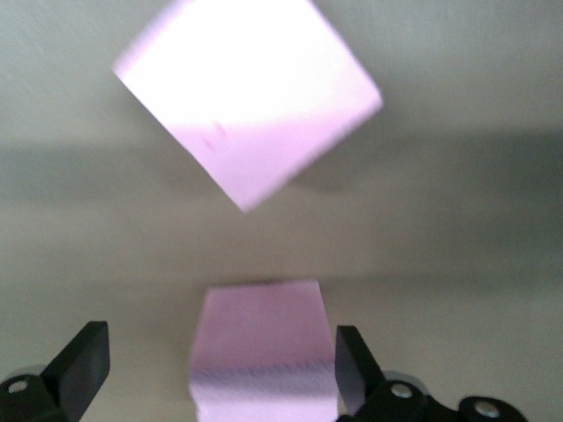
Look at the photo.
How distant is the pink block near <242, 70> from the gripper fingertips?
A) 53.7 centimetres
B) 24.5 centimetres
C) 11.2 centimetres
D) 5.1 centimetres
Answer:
C)
